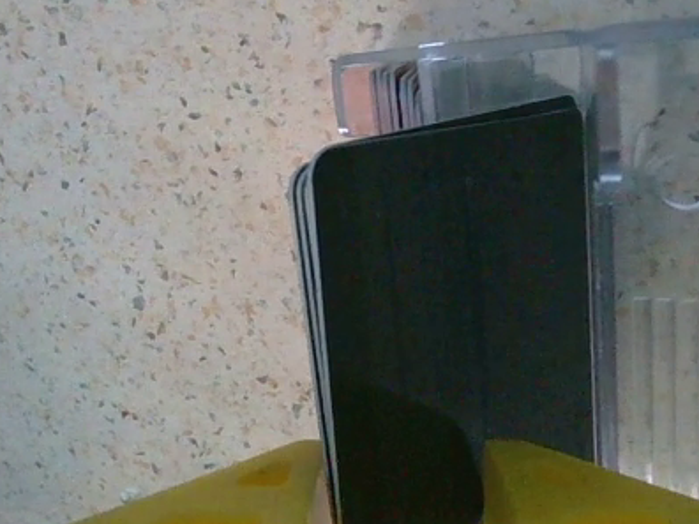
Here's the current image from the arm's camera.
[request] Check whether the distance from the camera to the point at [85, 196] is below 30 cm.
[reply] Yes
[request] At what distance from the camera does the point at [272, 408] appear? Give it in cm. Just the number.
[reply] 19
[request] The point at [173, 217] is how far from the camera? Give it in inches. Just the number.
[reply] 7
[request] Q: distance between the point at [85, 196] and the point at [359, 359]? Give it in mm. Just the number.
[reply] 137
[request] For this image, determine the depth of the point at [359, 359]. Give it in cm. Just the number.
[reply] 8
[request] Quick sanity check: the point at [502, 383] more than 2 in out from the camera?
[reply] Yes
